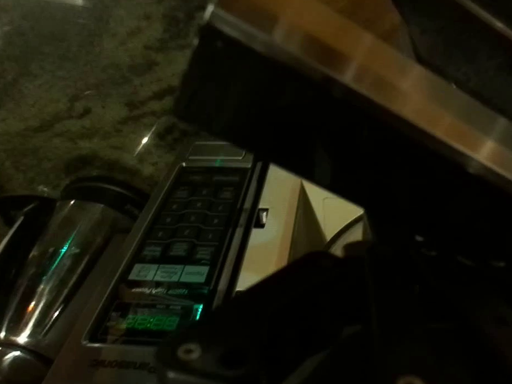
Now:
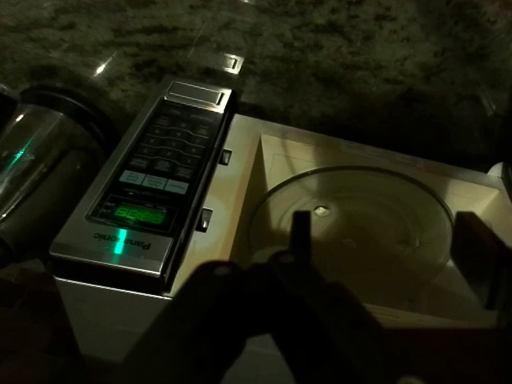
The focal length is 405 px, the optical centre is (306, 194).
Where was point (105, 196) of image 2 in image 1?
[110, 304]
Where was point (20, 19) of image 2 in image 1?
[41, 117]
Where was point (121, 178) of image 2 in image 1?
[131, 276]
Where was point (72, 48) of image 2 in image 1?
[95, 133]
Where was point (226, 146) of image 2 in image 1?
[261, 203]
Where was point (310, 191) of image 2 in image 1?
hidden
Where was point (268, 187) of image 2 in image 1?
[327, 236]
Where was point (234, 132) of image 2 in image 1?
[270, 184]
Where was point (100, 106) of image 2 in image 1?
[137, 185]
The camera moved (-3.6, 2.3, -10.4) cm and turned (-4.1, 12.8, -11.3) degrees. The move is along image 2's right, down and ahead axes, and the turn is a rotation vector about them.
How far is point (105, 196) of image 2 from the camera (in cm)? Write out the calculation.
Same point in image 1: (110, 304)
Lens distortion: small
Without the rotation = (110, 304) rotated by (4.1, -12.8, 11.3) degrees = (-32, 232)
Parallax in x = -32 - 105 = -137 px
Pixels from centre = -32 - 306 = -338 px
Depth = (focal length · move right - pixels from centre · move ahead) / parallax = (405 · (-3.6) - (-338) · (-10.4)) / (-137) = (-1458 - 3515.2) / (-137) = -4973.2 / (-137) = 36.3 cm
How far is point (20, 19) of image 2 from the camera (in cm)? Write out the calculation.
Same point in image 1: (41, 117)
Lens distortion: small
Without the rotation = (41, 117) rotated by (4.1, -12.8, 11.3) degrees = (-92, -5)
Parallax in x = -92 - 20 = -112 px
Pixels from centre = -92 - 306 = -398 px
Depth = (focal length · move right - pixels from centre · move ahead) / parallax = (405 · (-3.6) - (-398) · (-10.4)) / (-112) = (-1458 - 4139.2) / (-112) = -5597.2 / (-112) = 50.0 cm
